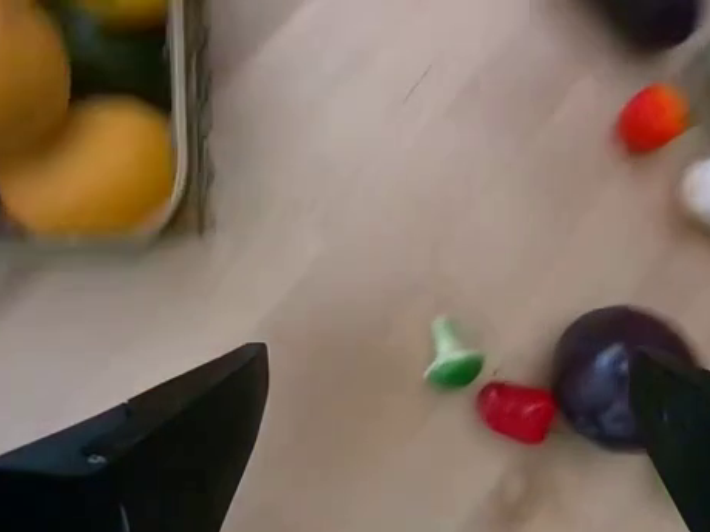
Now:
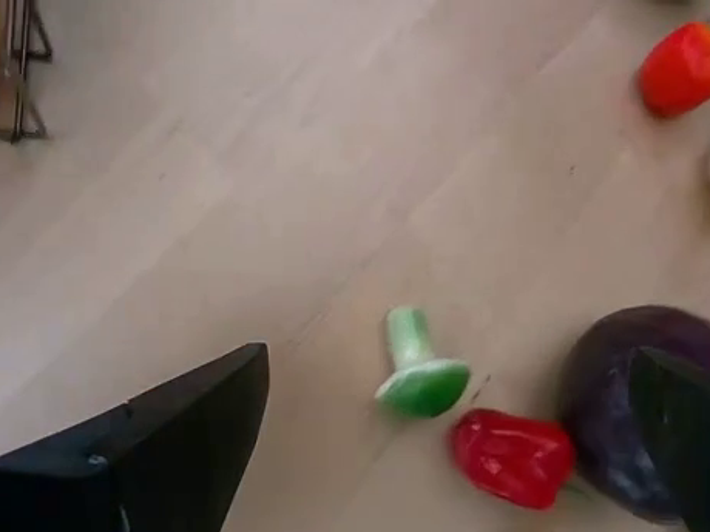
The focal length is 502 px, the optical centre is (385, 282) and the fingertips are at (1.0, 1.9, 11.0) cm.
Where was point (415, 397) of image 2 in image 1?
[447, 376]
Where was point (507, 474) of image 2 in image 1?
[511, 423]
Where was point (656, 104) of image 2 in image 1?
[632, 145]
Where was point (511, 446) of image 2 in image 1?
[514, 405]
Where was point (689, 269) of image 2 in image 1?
[665, 270]
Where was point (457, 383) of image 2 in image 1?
[475, 365]
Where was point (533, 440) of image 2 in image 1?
[528, 400]
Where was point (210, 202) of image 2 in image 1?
[313, 256]
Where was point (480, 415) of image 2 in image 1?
[494, 386]
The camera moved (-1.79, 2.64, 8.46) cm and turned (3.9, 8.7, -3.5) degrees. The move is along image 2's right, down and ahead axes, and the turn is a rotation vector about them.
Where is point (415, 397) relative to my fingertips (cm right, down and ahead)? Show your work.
Same point in image 1: (447, 376)
Lens distortion: small
Without the rotation = (447, 376) rotated by (-3.9, -8.7, 3.5) degrees = (364, 413)
Disparity in x = 364 − 415 = -51 px
Pixels from centre = 364 − 385 = -21 px
Depth = (focal length × move right − pixels from centre × move ahead) ÷ disparity = (502 × (-1.79) − (-21) × 8.46) ÷ (-51) = (-898.58 − (-177.66)) ÷ (-51) = -720.92 ÷ (-51) = 14.1 cm
Right of the camera = (x − centre x) × depth ÷ focal length = (415 − 385) × 14.1 ÷ 502 = 0.8 cm
Down from the camera = (y − centre y) × depth ÷ focal length = (397 − 282) × 14.1 ÷ 502 = 3.2 cm
Offset = (right, down, depth) − fingertips = (0.8, 3.2, 14.1) − (1.0, 1.9, 11.0) = (-0.2, 1.3, 3.1) cm
Between the fingers? no
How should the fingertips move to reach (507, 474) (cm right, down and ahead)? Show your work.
Same point in image 1: (511, 423)
Lens distortion: small
Without the rotation = (511, 423) rotated by (-3.9, -8.7, 3.5) degrees = (424, 462)
Disparity in x = 424 − 507 = -83 px
Pixels from centre = 424 − 385 = 39 px
Depth = (focal length × move right − pixels from centre × move ahead) ÷ disparity = (502 × (-1.79) − 39 × 8.46) ÷ (-83) = (-898.58 − 329.94) ÷ (-83) = -1228.52 ÷ (-83) = 14.8 cm
Right of the camera = (x − centre x) × depth ÷ focal length = (507 − 385) × 14.8 ÷ 502 = 3.6 cm
Down from the camera = (y − centre y) × depth ÷ focal length = (474 − 282) × 14.8 ÷ 502 = 5.7 cm
Offset = (right, down, depth) − fingertips = (3.6, 5.7, 14.8) − (1.0, 1.9, 11.0) = (2.6, 3.8, 3.8) cm
Between the fingers? no
